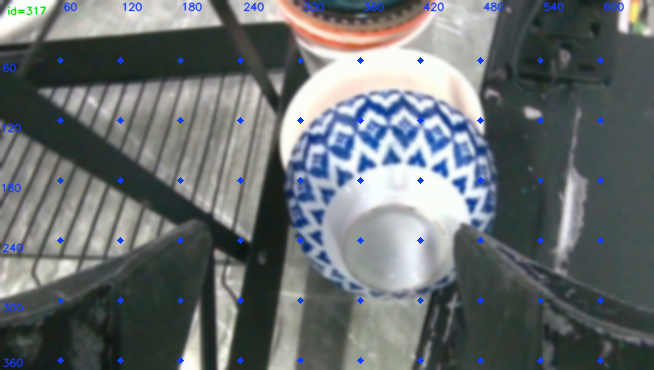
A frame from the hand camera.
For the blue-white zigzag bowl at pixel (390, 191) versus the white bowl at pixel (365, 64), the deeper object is the white bowl.
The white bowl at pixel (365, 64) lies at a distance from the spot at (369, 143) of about 10 centimetres.
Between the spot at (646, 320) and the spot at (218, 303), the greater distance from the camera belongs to the spot at (218, 303).
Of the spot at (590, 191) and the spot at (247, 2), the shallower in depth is the spot at (590, 191).
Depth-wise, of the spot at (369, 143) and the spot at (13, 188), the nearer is the spot at (369, 143).
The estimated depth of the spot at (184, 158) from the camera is 35 centimetres.
